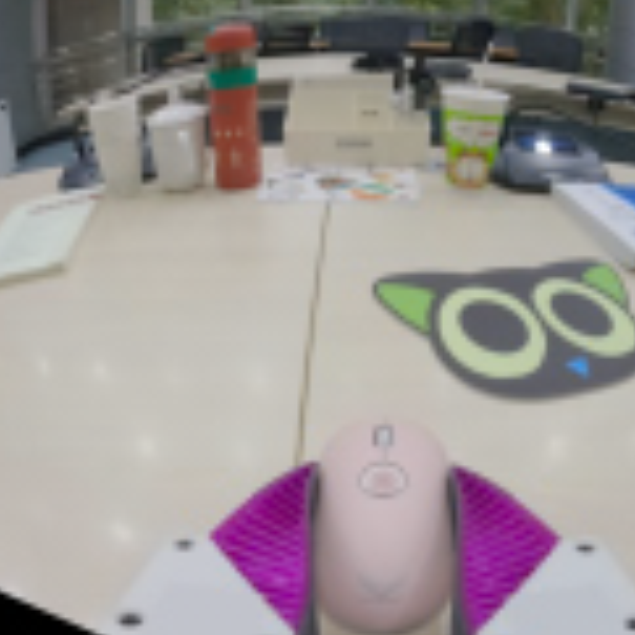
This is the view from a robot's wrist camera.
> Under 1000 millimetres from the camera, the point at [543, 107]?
no
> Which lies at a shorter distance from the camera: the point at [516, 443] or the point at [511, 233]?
the point at [516, 443]
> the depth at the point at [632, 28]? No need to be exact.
~2671 millimetres
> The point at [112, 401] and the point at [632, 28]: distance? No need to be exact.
~4486 millimetres
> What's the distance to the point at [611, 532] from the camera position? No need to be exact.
~196 millimetres
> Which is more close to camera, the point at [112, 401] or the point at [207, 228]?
the point at [112, 401]
